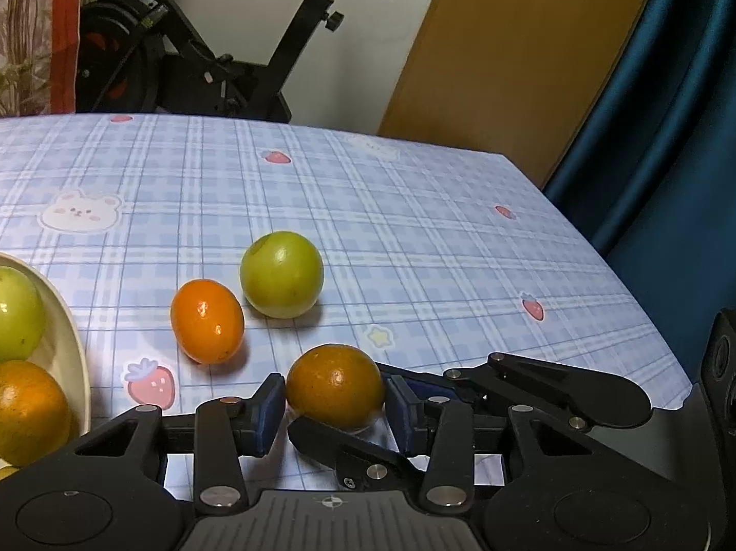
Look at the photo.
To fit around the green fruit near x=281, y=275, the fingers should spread 5 cm.
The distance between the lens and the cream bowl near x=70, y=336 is 14 cm.
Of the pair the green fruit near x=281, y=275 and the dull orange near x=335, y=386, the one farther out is the green fruit.
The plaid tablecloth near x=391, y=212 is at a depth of 34 cm.
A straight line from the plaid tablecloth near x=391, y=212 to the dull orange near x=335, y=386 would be 23 cm long.
